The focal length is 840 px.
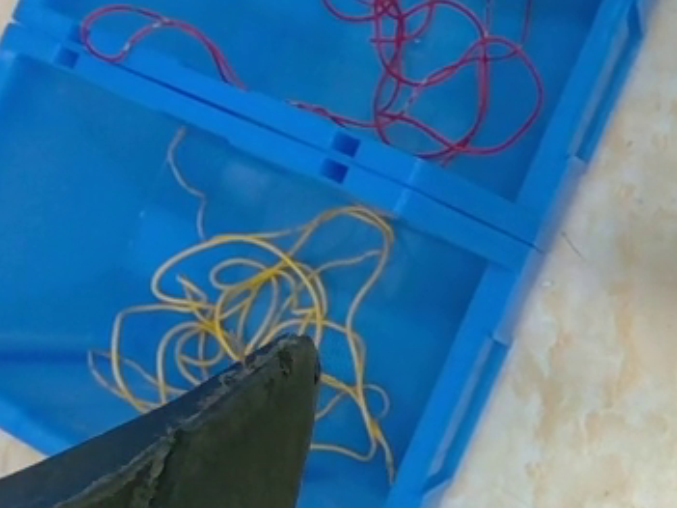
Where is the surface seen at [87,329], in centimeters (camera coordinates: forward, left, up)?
(47.6, 12.7, -3.9)

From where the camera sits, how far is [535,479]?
37.9 centimetres

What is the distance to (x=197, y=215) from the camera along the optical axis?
469mm

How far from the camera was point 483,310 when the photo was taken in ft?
1.129

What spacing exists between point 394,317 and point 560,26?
16.6 cm

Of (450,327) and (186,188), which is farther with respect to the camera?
(186,188)

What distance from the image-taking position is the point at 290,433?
13.9cm

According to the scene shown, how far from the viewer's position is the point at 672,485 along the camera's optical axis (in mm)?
350

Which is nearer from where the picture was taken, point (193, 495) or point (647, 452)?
point (193, 495)

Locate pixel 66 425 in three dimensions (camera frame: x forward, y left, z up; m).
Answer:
(0.365, 0.105, -0.068)

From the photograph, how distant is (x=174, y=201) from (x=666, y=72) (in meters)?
0.268

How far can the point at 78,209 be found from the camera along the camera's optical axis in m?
0.445

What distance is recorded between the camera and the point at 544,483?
376 millimetres

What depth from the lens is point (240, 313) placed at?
0.451m

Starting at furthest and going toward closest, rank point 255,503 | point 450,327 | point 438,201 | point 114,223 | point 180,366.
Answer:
1. point 114,223
2. point 180,366
3. point 450,327
4. point 438,201
5. point 255,503

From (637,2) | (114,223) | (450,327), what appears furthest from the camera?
(114,223)

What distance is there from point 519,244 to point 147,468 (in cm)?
25.8

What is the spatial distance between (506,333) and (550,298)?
0.039m

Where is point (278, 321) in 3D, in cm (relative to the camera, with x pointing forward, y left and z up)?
(44.1, 2.8, -3.4)

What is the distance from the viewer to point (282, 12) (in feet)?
1.537

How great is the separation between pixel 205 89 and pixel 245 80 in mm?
128

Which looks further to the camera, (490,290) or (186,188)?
(186,188)

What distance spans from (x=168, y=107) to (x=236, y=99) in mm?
29
